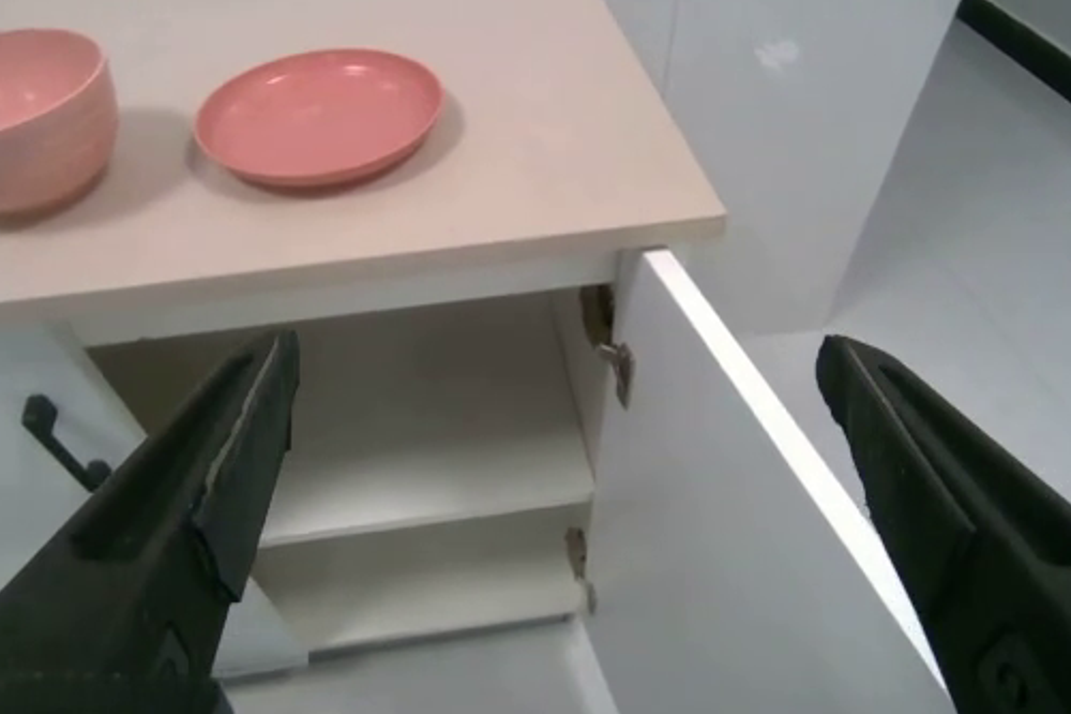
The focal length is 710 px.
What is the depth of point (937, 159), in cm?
185.1
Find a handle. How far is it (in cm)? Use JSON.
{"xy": [39, 410], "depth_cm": 47.8}
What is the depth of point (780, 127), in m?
1.137
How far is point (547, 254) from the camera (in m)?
0.453
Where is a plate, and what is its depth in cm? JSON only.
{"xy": [322, 116], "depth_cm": 53.7}
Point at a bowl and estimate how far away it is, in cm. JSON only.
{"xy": [31, 82], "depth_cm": 48.3}
